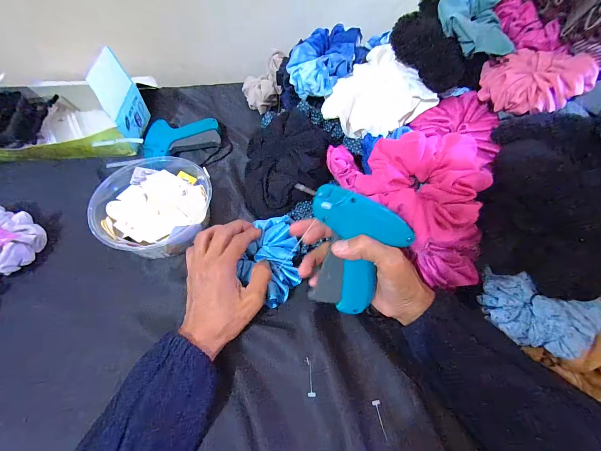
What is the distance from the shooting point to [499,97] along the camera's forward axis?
30.6cm

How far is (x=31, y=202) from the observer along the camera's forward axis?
1.356ft

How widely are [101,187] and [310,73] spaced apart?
0.318m

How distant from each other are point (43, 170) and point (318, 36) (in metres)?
0.477

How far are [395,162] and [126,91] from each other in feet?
1.449

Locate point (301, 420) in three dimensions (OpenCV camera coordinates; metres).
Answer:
(0.001, 0.189, 0.272)

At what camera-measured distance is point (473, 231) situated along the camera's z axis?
0.279m

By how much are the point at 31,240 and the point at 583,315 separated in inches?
24.03

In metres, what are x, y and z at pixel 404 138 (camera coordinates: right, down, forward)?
(0.105, -0.087, 0.283)

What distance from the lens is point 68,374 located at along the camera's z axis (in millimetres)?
353

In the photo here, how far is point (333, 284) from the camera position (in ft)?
0.967

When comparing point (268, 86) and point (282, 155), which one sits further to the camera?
point (268, 86)

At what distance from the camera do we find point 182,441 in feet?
0.852

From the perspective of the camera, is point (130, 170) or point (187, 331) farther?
point (130, 170)

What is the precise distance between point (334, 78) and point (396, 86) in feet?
0.289

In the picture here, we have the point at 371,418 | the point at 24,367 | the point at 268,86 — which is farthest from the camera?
the point at 268,86

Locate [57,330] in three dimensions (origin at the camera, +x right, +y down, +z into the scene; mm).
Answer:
(-312, 135, 362)

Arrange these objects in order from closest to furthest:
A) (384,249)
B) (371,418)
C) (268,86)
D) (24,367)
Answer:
(384,249) < (371,418) < (24,367) < (268,86)

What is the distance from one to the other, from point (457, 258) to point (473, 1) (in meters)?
0.293

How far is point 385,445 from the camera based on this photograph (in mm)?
270

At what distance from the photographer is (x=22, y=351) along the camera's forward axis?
1.097 feet

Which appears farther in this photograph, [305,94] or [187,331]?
[305,94]

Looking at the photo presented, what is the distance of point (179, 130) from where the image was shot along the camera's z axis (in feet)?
1.580
